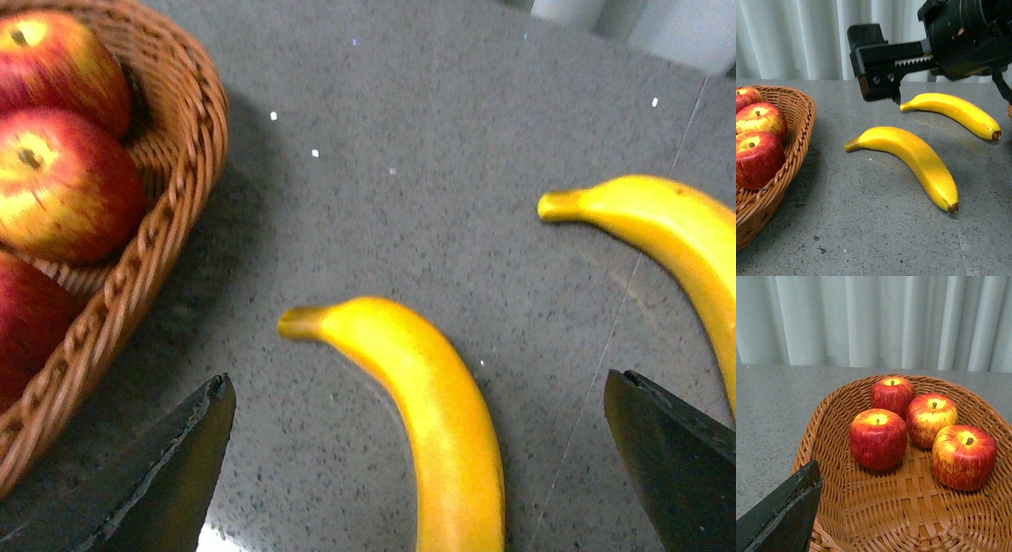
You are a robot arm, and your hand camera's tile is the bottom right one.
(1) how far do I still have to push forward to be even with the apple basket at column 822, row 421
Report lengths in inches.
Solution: 7.1in more.
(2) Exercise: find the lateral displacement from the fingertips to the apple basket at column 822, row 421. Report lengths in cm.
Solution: Something like 10.0cm to the left.
